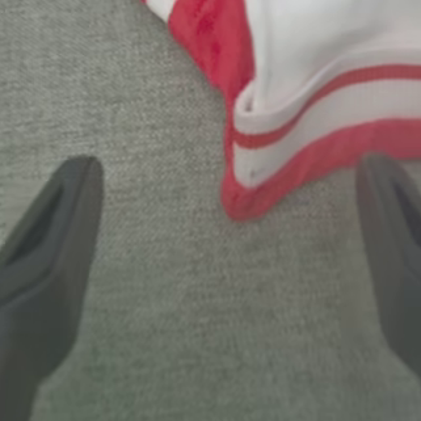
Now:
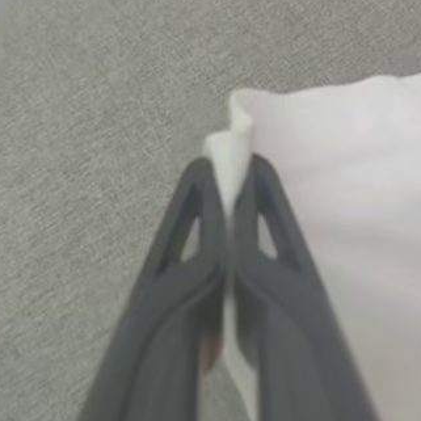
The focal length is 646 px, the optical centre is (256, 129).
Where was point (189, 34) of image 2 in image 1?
out of view
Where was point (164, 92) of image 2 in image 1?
out of view
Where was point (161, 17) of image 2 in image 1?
out of view
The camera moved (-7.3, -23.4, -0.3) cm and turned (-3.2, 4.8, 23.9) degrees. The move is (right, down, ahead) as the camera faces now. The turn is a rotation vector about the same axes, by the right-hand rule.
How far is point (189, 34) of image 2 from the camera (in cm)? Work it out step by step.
Same point in image 1: out of view, so can't triangulate
Depth by eye ≈ 26.4 cm
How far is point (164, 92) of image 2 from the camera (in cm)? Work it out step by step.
Same point in image 1: out of view, so can't triangulate
Depth by eye ≈ 25.2 cm
